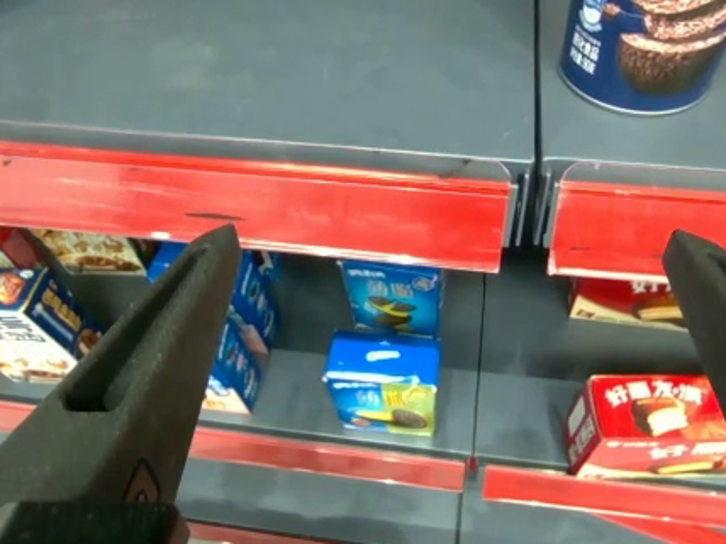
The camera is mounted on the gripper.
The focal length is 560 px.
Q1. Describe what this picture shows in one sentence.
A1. Two dark gripper fingers reach towards grey store shelves with red front strips, which hold boxed snacks and a blue canister.

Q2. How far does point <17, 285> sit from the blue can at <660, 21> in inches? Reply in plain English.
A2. The distance of the blue can at <660, 21> from point <17, 285> is about 22.0 inches.

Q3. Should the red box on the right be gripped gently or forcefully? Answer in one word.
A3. Gently

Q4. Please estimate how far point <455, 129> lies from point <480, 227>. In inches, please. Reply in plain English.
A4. The direct distance between point <455, 129> and point <480, 227> works out to 1.7 inches.

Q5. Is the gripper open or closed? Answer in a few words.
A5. It is open.

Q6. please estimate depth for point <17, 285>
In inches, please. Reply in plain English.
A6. From where the picture was taken, point <17, 285> is about 21.2 inches away.

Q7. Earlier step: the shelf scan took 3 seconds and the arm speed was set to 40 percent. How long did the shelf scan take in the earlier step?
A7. The shelf scan took 3 seconds.

